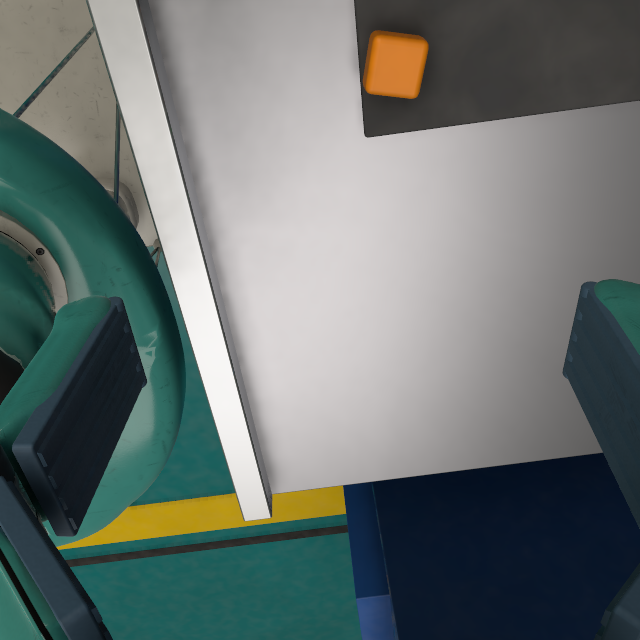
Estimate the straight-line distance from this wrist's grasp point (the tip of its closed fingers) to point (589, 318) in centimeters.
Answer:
5.0

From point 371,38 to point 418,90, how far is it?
1.42 inches

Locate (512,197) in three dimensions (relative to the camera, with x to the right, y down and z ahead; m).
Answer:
(0.123, -0.078, 0.390)

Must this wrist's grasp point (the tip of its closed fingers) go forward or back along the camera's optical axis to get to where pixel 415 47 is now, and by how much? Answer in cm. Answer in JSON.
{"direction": "forward", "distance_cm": 17.6}

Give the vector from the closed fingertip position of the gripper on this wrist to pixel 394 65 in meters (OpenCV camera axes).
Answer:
(0.032, -0.135, 0.180)

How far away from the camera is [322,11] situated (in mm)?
322

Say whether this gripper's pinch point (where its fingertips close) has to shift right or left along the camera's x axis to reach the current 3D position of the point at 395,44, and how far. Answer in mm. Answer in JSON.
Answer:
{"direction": "right", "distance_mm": 32}

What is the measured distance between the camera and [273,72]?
33.8 centimetres

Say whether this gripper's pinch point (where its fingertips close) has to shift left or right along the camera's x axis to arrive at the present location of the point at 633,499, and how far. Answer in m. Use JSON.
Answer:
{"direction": "right", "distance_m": 0.048}

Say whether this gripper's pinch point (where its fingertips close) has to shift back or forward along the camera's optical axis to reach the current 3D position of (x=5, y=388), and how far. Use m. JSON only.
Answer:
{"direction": "forward", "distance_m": 0.177}

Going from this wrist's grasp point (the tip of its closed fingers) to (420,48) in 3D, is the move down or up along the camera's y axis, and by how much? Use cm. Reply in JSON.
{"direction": "up", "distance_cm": 14.2}

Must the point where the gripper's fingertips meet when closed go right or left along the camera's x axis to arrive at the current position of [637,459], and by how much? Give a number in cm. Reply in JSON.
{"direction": "right", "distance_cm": 4.8}

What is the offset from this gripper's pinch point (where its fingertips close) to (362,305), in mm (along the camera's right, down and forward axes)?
(24, -13, 294)

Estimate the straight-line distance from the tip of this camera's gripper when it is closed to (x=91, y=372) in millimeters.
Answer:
54

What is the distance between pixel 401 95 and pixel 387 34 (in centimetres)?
3.1

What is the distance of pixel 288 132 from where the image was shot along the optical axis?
14.07 inches

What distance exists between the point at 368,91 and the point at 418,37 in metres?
0.036

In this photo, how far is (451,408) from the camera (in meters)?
0.493

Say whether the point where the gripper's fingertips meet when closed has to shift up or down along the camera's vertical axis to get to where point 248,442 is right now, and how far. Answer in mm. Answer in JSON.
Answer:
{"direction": "down", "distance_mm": 91}

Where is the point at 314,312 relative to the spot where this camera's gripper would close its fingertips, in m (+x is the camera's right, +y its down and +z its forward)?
(-0.010, -0.008, 0.295)
